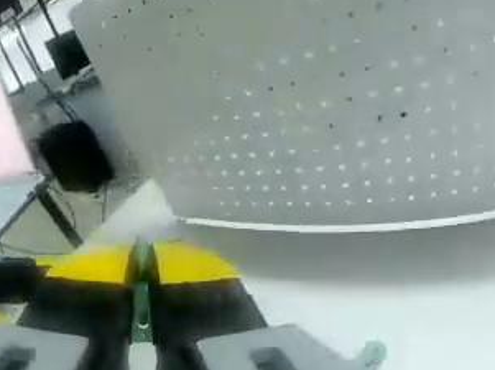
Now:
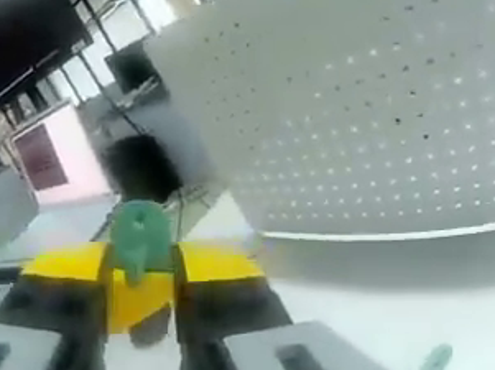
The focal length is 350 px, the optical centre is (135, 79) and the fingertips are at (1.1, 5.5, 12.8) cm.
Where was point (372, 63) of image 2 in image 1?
[300, 40]
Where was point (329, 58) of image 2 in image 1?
[257, 33]
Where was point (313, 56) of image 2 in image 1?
[241, 30]
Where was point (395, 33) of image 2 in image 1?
[325, 9]
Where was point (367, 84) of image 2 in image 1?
[294, 63]
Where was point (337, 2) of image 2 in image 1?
out of view
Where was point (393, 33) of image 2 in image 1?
[324, 9]
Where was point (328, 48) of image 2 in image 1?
[255, 21]
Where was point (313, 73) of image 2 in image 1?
[240, 49]
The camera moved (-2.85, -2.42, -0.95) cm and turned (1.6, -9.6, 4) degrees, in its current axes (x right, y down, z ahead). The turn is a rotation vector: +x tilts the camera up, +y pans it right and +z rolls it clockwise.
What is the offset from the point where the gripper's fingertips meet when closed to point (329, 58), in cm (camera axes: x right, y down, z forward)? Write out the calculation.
In image 1: (257, 33)
Lens distortion: significant, but it mostly cancels in the depth
Without the rotation = (257, 33) rotated by (-1.6, 9.6, -4) degrees = (323, 29)
Disparity in y = 29 - 58 = -29 px
Pixels from centre = 29 - 79 = -50 px
Depth = (focal length · move down - pixels from centre · move ahead) / disparity = (350 · (-2.42) - (-50) · (-0.95)) / (-29) = (-847 - 47.5) / (-29) = -894.5 / (-29) = 30.8 cm
Right of the camera ≈ 19.2 cm
Down from the camera ≈ -2.1 cm
From the fingertips = (right, down, depth) - fingertips = (19.2, -2.1, 30.8) - (1.1, 5.5, 12.8) = (18.1, -7.6, 18.0) cm
Between the fingers? no
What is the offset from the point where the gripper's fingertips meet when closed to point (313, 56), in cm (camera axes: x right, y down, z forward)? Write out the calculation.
In image 1: (241, 30)
Lens distortion: significant, but it mostly cancels in the depth
Without the rotation = (241, 30) rotated by (-1.6, 9.6, -4) degrees = (305, 27)
Disparity in y = 27 - 56 = -29 px
Pixels from centre = 27 - 79 = -52 px
Depth = (focal length · move down - pixels from centre · move ahead) / disparity = (350 · (-2.42) - (-52) · (-0.95)) / (-29) = (-847 - 49.4) / (-29) = -896.4 / (-29) = 30.9 cm
Right of the camera ≈ 17.3 cm
Down from the camera ≈ -2.2 cm
From the fingertips = (right, down, depth) - fingertips = (17.3, -2.2, 30.9) - (1.1, 5.5, 12.8) = (16.2, -7.7, 18.1) cm
Between the fingers? no
